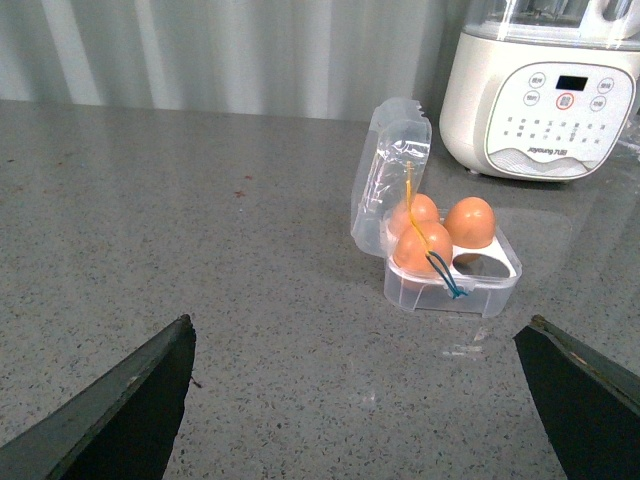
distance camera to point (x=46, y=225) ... 38.5 cm
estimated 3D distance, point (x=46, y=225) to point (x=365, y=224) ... 31.6 cm
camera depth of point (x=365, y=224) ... 28.0 cm
